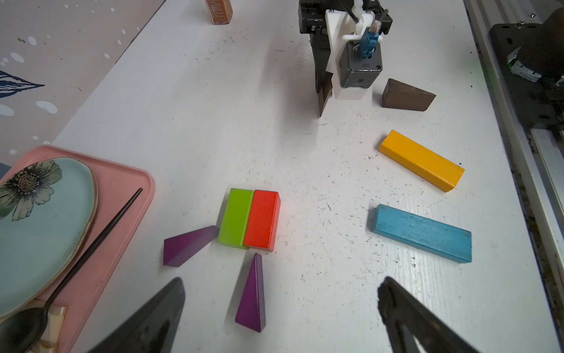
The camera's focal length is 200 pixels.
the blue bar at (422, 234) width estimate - 3.2 cm
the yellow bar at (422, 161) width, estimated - 3.2 cm
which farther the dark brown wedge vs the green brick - the dark brown wedge
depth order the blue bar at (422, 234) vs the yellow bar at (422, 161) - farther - the yellow bar
